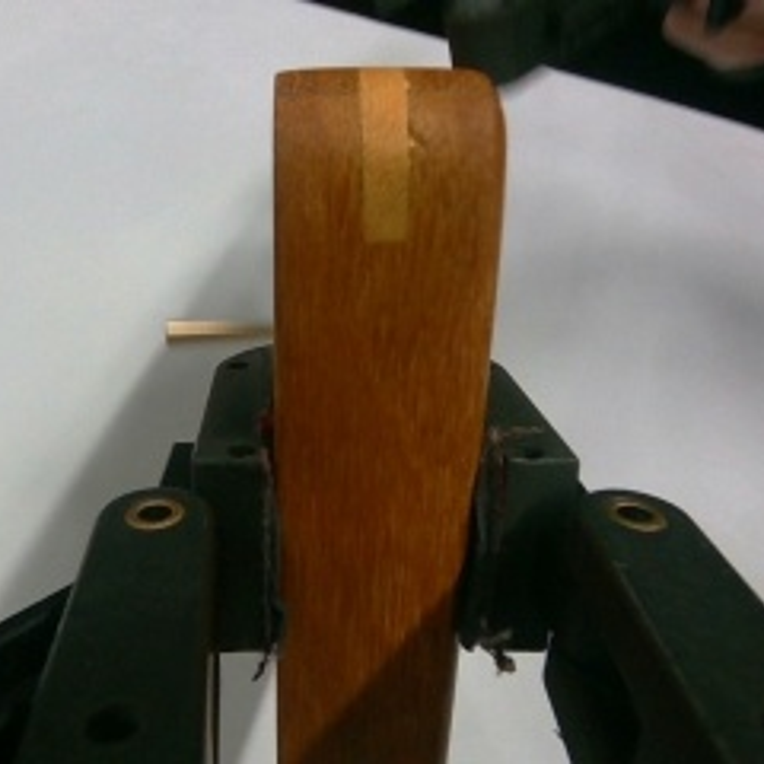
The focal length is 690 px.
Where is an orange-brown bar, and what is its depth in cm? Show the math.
Pixel: (386, 319)
Edge pixels: (275, 414), (485, 416)
Size in the image = √((485 - 275)² + (416 - 414)²) = 210 px
Actual size ≈ 2.3 cm
Depth = focal length · actual size / size in the image = 690 · 2.3 / 210 = 7.6 cm
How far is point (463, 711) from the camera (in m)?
0.212
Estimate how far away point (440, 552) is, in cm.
7.9
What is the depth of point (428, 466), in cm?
7.7
